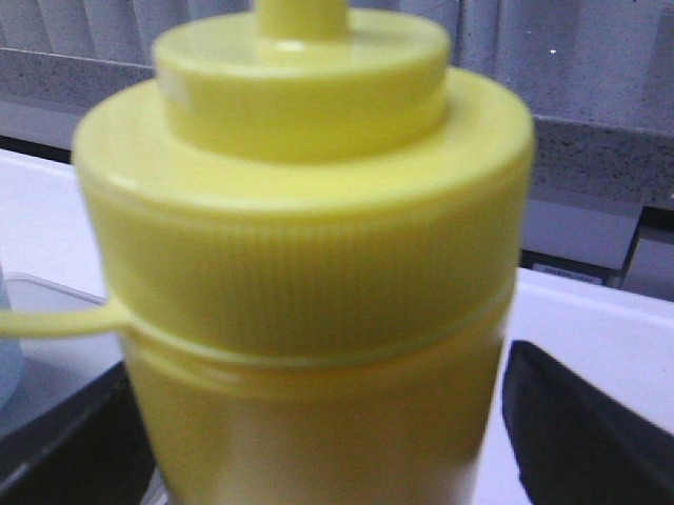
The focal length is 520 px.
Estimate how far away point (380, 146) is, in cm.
6.7
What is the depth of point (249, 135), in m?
0.06
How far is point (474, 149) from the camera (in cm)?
7.2
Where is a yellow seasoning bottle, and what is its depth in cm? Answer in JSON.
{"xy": [305, 195], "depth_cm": 5.6}
